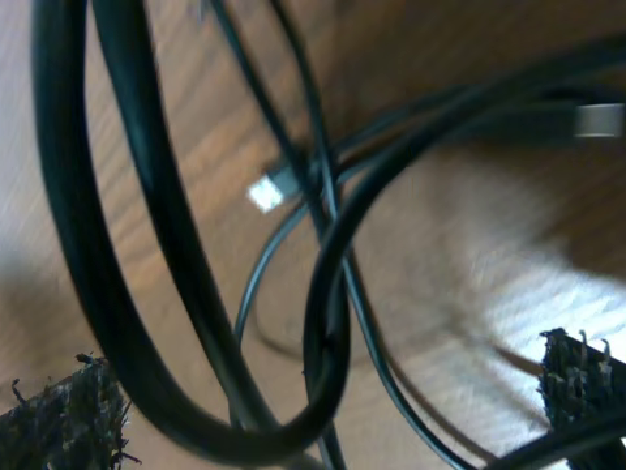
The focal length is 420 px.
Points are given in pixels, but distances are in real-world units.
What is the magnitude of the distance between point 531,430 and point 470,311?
4.3 cm

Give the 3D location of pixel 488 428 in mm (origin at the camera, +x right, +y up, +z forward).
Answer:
(61, -67, 145)

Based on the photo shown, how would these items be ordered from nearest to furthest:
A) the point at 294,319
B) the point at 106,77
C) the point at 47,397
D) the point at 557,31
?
1. the point at 47,397
2. the point at 557,31
3. the point at 294,319
4. the point at 106,77

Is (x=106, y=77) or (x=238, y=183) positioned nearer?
(x=238, y=183)

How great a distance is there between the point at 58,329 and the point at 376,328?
0.28 metres

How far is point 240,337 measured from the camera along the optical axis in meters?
0.21

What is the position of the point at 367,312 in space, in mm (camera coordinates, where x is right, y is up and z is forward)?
(21, -30, 162)

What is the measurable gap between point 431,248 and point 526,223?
31 mm

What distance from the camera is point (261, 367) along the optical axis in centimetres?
20.3

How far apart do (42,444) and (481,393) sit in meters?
0.13

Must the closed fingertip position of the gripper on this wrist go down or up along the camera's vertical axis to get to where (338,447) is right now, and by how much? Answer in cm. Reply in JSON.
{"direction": "down", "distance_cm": 5.9}

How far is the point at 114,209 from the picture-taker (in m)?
0.25

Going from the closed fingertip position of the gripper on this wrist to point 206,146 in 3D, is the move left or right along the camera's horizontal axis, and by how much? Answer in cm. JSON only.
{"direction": "left", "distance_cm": 4.9}

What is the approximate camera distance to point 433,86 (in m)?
0.13

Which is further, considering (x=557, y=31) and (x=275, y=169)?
(x=275, y=169)

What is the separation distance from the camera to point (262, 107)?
169 mm

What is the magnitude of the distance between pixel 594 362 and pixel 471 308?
0.04 m

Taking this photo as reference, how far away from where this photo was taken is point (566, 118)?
112 mm

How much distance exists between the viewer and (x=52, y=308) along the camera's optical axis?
32.3 centimetres

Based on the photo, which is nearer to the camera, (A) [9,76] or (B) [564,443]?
(B) [564,443]

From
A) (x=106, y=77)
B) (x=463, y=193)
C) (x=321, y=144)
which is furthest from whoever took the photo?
(x=106, y=77)

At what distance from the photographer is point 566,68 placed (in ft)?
0.36

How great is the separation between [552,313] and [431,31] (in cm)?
9.3

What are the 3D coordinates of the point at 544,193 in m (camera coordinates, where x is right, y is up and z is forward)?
(0.066, 0.012, 0.119)

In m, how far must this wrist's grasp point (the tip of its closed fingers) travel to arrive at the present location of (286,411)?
0.12

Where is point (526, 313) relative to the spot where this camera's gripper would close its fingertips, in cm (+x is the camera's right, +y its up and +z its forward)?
(6.5, 1.0, 3.4)

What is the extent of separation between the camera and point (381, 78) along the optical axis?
139 millimetres
